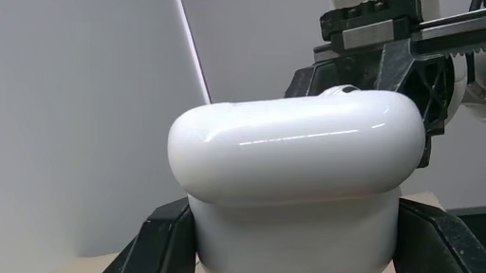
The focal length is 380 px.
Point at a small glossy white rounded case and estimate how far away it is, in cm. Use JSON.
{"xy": [290, 181], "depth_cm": 7.3}
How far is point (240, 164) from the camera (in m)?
0.071
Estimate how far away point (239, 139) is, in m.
0.071
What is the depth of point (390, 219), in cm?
8.5
